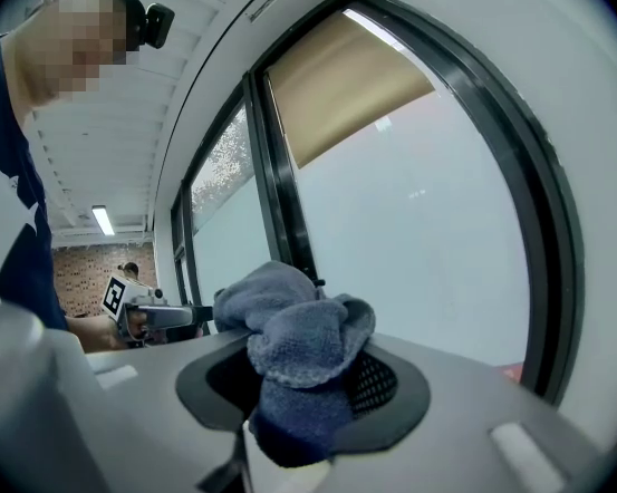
Straight-line distance, point [422, 218] to the bunched blue-grey cloth at pixel [301, 337]? Tell me briefly.
Answer:
Best guess: 0.494 metres.
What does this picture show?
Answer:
It shows a wide-angle view from a gripper holding a bunched blue-grey cloth beside large windows, with a person standing at the left holding a device with a black-and-white marker on it.
Give the depth of the bunched blue-grey cloth at pixel [301, 337] relative to the camera. Tell me briefly.
Answer:
0.070 metres, roughly.
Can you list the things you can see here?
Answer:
I can see a bunched cloth, a dark gripper, black-framed windows, a rolled-down tan blind, a ceiling light, a brick wall and people.
Tell me the distance between the camera and point [213, 186]. Tell me briefly.
Answer:
About 1.317 metres.
